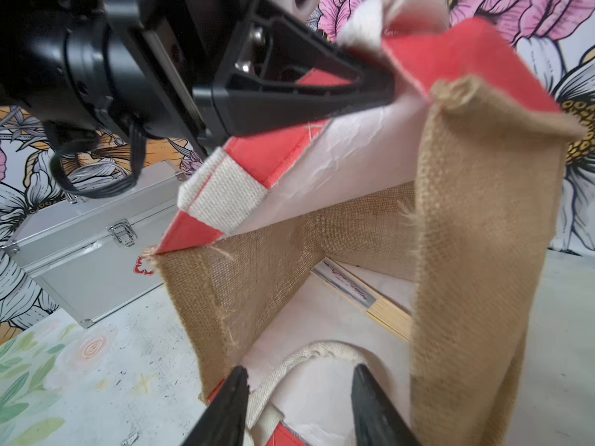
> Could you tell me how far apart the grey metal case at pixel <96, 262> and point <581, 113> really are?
Looks like 642 millimeters.
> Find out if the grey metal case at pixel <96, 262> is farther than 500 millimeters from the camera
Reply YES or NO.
NO
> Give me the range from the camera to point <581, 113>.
About 267 millimeters.
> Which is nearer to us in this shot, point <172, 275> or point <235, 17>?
Point <235, 17> is closer.
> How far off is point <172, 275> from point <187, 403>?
Roughly 198 millimeters.
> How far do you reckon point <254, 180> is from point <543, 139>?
Just about 132 millimeters.
